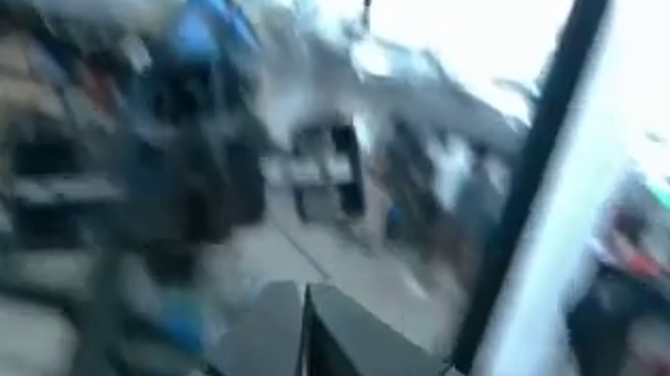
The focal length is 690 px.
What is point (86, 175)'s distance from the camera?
34.9 cm

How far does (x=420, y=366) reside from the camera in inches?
3.02

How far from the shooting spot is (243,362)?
0.245 ft

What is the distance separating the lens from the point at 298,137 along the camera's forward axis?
410 mm

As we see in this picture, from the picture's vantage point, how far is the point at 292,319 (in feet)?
0.292

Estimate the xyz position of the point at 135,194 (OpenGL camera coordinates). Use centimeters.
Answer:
(-10.3, -0.3, -34.4)

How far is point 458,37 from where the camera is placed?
10.809ft

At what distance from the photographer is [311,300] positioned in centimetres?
9.8

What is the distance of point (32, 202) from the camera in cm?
33.5

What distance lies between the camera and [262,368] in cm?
7.3
